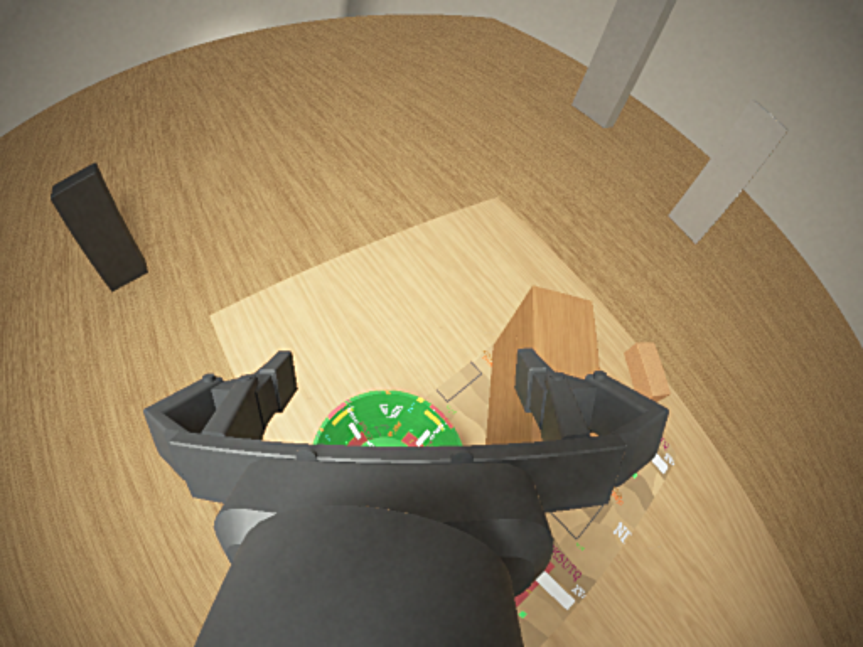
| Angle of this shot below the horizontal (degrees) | 57° |
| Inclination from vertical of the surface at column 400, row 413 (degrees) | 30° |
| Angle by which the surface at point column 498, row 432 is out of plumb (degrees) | 0° |
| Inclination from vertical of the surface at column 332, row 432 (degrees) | 30° |
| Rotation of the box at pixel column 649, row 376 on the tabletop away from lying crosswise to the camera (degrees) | 85° |
